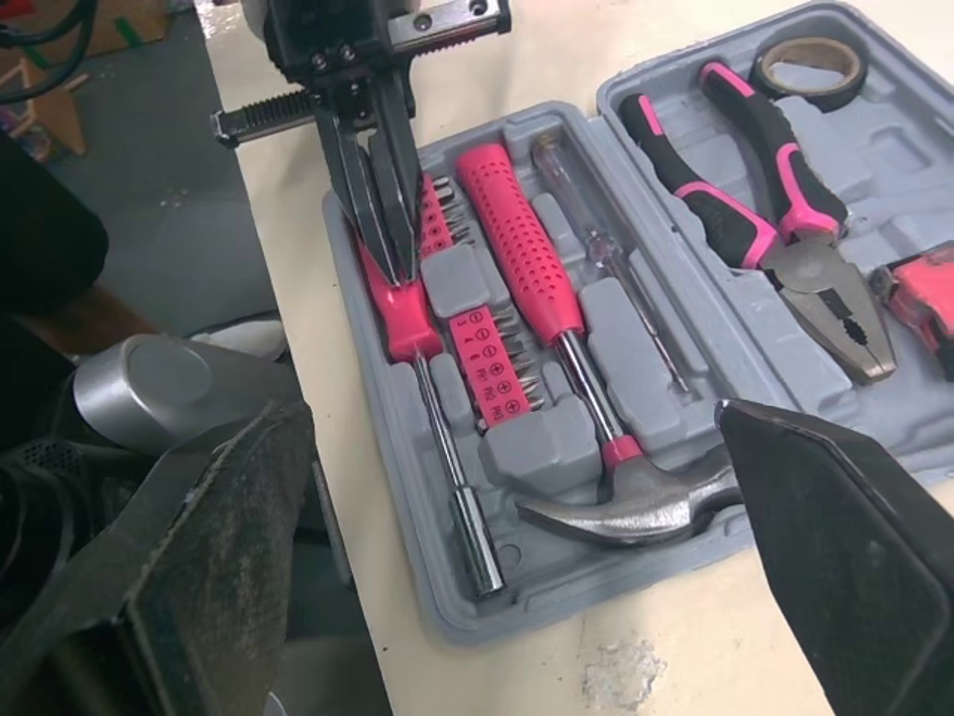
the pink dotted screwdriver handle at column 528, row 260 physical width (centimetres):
2.1
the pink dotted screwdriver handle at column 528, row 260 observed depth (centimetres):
22.6
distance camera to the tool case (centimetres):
23.8
